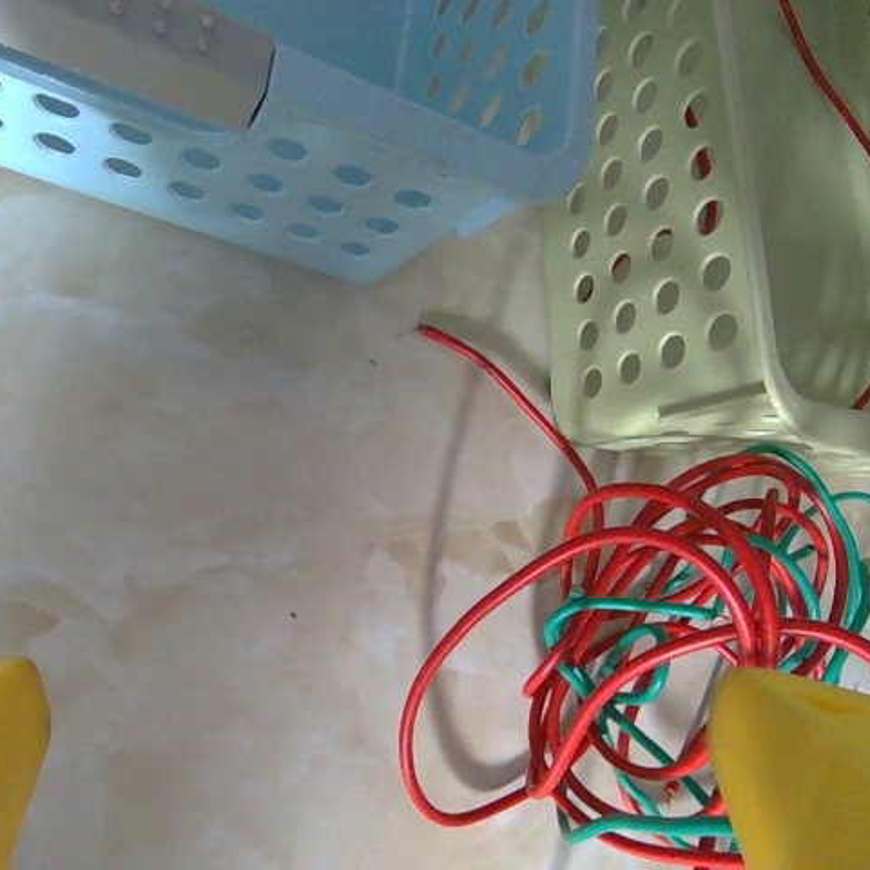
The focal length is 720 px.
Operator: Which side of the photo is the pale yellow perforated plastic basket at 744,330 on, left or right?
Robot: right
Operator: Which side edge, right or left, would the pale yellow perforated plastic basket at 744,330 leave the frame through if it took the longest horizontal path out?
Robot: left
